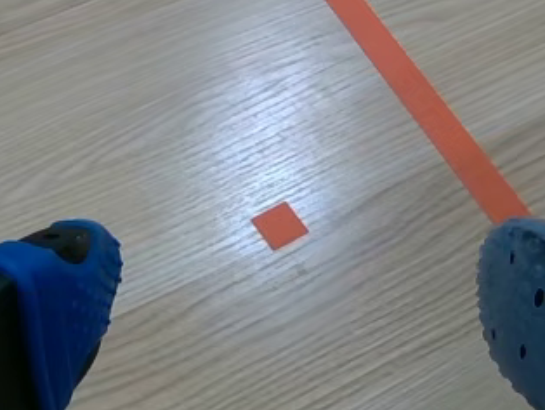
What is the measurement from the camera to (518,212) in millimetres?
335

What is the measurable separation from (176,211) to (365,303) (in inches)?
3.89

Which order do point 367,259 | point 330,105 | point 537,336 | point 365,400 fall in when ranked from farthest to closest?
point 330,105
point 367,259
point 365,400
point 537,336

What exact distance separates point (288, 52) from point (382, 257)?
12.7 centimetres

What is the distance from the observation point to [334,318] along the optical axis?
1.005 feet

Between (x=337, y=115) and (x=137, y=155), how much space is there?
104 millimetres

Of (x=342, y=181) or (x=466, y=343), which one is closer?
(x=466, y=343)

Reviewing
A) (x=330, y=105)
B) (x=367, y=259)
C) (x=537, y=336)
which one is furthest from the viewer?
(x=330, y=105)

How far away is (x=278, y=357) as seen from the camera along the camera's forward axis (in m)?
0.30

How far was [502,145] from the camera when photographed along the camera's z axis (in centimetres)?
35.3

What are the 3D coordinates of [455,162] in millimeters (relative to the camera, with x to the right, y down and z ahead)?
(91, -21, 346)

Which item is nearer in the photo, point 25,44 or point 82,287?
point 82,287

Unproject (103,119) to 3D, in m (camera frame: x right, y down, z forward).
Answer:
(-0.087, -0.044, 0.349)

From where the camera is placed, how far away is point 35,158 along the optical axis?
336 mm

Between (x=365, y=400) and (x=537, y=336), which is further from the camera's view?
(x=365, y=400)

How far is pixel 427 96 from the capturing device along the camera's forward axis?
0.36m

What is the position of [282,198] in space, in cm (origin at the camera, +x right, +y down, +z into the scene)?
(0.4, -0.3, 33.2)

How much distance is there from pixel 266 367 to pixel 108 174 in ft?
0.40

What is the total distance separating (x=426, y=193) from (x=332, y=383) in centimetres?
10.5

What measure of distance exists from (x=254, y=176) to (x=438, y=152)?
0.309 feet

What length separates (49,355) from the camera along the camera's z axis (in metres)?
0.11

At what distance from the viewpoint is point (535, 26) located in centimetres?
39.1

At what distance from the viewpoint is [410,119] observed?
35.7cm
